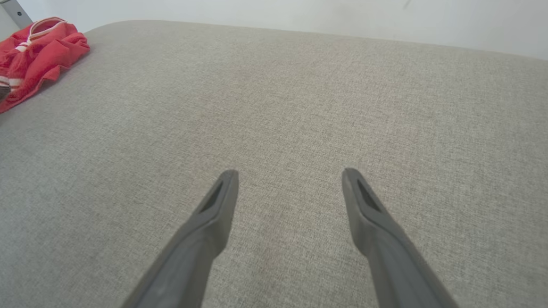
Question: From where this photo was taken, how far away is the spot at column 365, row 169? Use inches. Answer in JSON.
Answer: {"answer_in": 6.6}

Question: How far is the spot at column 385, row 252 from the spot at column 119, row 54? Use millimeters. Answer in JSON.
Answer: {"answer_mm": 423}

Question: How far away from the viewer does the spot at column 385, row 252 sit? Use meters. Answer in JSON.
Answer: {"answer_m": 0.069}

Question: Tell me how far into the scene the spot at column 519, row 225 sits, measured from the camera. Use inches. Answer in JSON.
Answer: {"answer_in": 4.9}

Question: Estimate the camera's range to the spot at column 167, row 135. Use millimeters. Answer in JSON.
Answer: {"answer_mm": 226}

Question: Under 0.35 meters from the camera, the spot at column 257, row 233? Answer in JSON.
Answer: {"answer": true}

